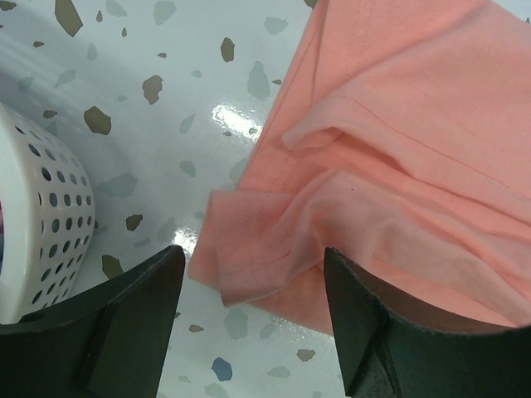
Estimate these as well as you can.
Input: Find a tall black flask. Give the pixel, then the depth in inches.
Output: not visible
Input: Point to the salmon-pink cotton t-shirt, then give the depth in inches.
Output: (398, 149), 7.2 inches
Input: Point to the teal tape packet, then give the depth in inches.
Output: not in this picture
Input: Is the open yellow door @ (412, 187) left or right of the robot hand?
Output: not visible
